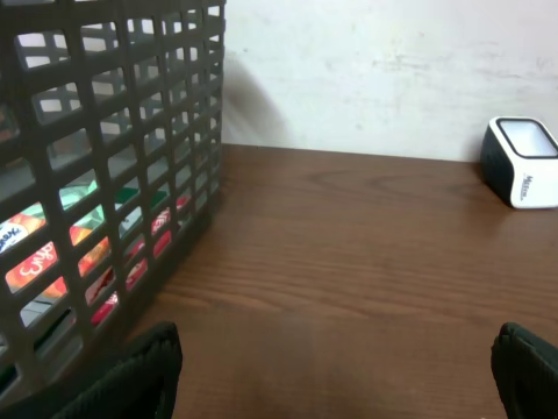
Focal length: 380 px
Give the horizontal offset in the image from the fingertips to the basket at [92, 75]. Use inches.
left by 4.9

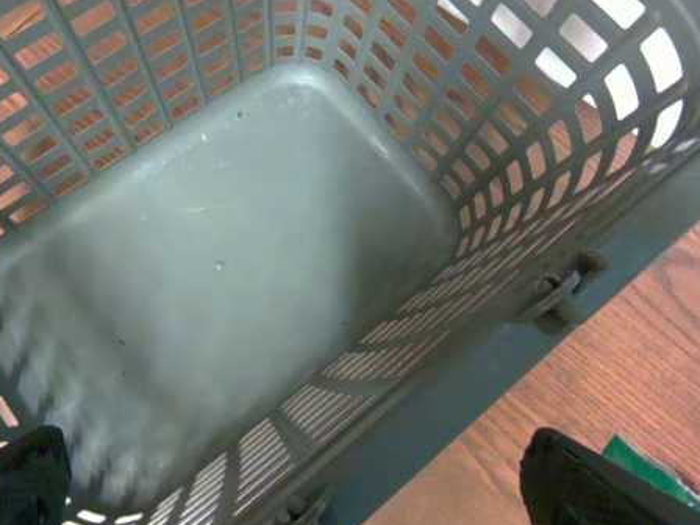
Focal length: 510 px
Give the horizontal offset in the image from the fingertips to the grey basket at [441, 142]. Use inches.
right by 4.5

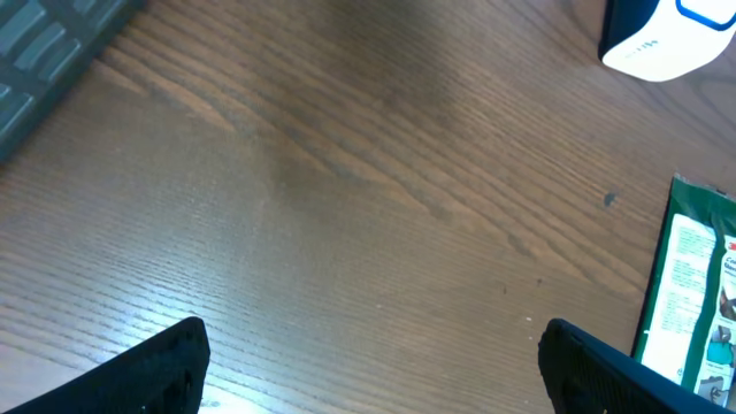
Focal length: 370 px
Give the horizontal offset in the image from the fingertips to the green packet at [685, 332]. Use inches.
right by 12.8

